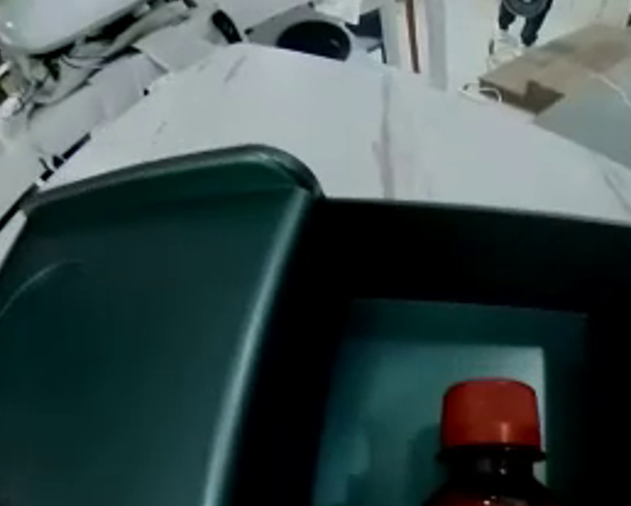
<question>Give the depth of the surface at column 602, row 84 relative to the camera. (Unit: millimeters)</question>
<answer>1531 millimeters</answer>
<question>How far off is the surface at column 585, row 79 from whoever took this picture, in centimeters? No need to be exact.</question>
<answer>180 centimeters</answer>
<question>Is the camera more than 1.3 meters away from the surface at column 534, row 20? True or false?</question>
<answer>true</answer>
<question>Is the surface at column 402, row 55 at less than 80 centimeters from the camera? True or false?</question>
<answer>false</answer>
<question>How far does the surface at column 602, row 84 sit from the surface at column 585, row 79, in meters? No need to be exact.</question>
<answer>0.33 meters</answer>
